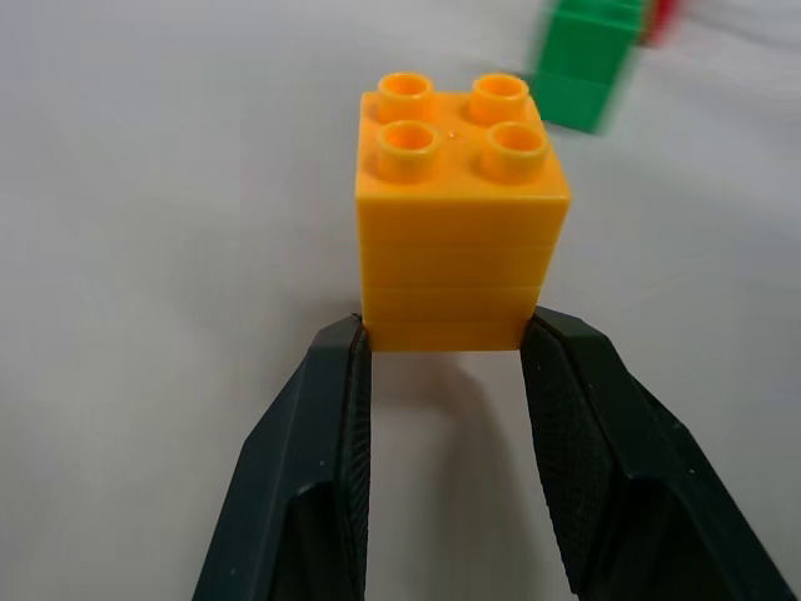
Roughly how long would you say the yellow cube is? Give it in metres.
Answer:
0.051
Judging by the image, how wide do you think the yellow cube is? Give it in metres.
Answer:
0.033
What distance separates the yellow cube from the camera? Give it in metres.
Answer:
0.077
